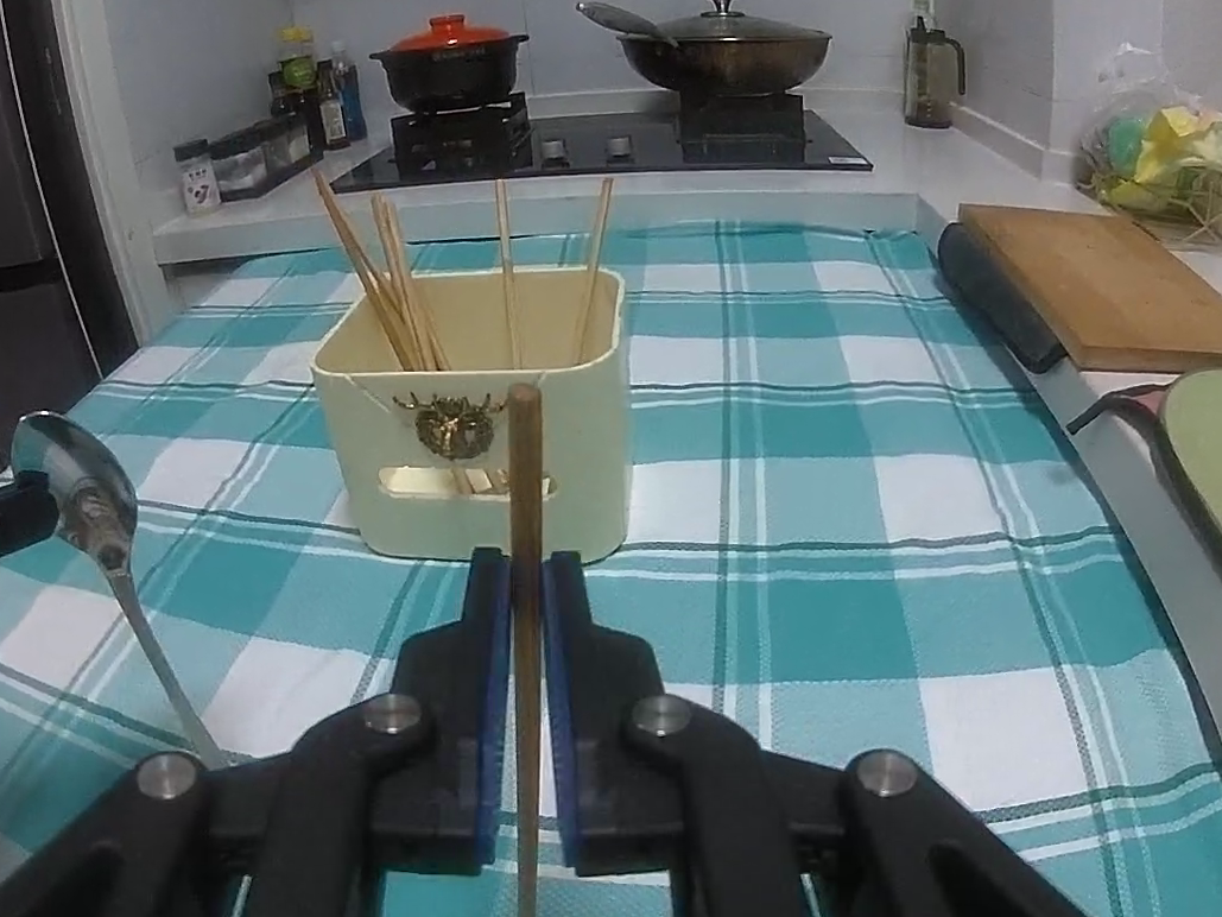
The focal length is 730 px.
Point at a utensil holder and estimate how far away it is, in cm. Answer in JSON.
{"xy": [417, 441], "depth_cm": 36.7}
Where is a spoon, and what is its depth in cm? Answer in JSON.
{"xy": [94, 494], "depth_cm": 20.7}
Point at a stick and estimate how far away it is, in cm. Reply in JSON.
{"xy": [589, 311], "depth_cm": 44.3}
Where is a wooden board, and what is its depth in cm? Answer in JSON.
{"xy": [1110, 290], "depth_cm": 42.8}
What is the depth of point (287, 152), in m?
1.152
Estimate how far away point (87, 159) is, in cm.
84.5
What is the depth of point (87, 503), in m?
0.205
